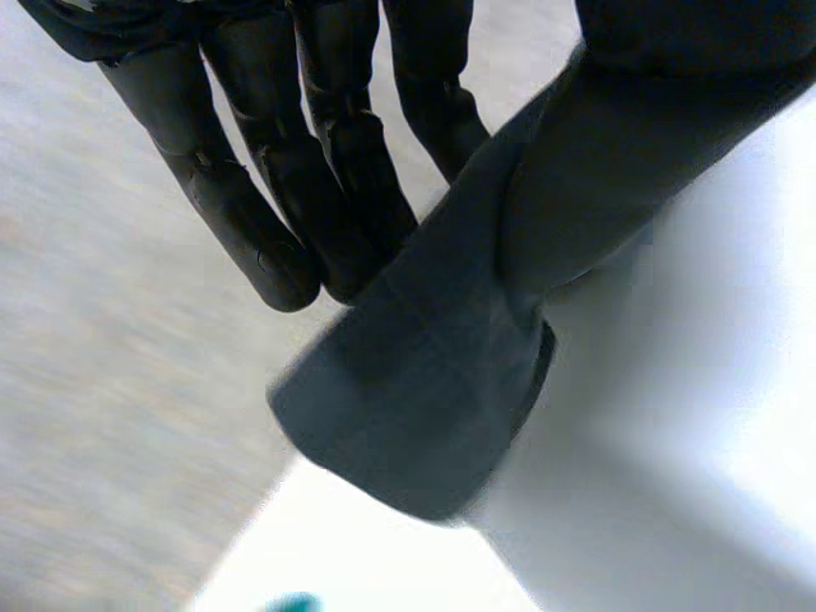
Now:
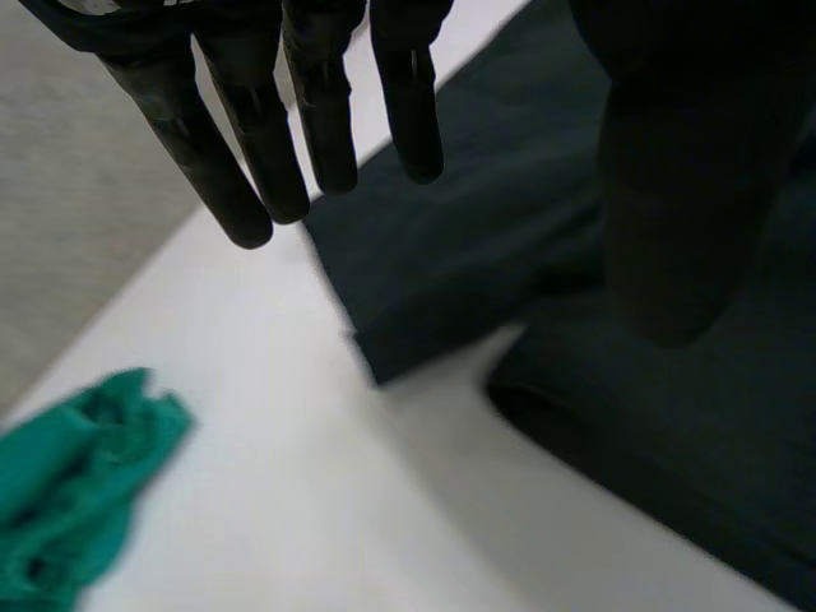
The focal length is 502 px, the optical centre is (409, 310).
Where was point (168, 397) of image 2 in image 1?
out of view
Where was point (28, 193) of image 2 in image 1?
[203, 391]
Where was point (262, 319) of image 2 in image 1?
[448, 532]
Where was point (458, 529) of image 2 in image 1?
out of view
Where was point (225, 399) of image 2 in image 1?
out of view
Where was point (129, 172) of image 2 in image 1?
[291, 359]
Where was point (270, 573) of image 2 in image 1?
out of view
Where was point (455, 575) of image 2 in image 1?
out of view
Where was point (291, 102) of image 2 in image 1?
hidden
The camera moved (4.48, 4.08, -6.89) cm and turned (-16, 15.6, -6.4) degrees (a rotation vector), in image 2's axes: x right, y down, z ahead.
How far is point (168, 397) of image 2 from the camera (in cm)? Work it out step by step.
In image 1: out of view, so can't triangulate
Depth ~ 41.7 cm
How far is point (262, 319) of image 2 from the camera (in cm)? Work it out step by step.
In image 1: (448, 532)
Lens distortion: small
With the camera's turn undone = (448, 532) rotated by (16, -15.6, 6.4) degrees = (295, 377)
Disparity in y = 377 - 319 = 58 px
Pixels from centre = 377 - 310 = 67 px
Depth = (focal length * move down - pixels from centre * move ahead) / disparity = (502 * 4.08 - 67 * (-6.89)) / 58 = (2048.16 - (-461.63)) / 58 = 2509.79 / 58 = 43.3 cm
